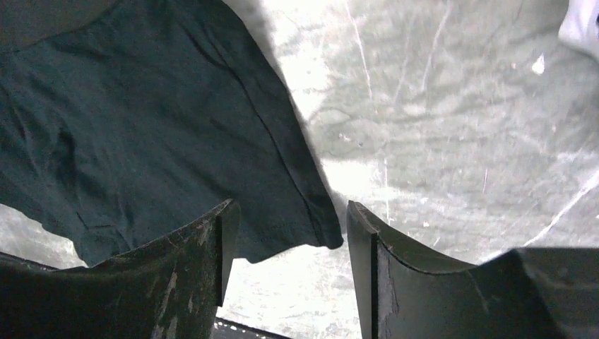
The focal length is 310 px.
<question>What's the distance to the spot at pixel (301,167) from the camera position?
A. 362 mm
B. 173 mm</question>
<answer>B. 173 mm</answer>
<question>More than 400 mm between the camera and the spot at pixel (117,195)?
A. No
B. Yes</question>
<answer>A. No</answer>
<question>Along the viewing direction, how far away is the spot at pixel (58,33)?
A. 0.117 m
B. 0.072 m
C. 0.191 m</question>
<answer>C. 0.191 m</answer>
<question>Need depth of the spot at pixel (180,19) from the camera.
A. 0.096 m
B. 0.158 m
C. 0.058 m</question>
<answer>B. 0.158 m</answer>
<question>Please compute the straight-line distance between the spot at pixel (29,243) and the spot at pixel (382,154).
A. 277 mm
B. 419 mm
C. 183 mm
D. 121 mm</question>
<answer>B. 419 mm</answer>
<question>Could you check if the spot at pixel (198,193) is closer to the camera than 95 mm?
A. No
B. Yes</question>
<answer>A. No</answer>
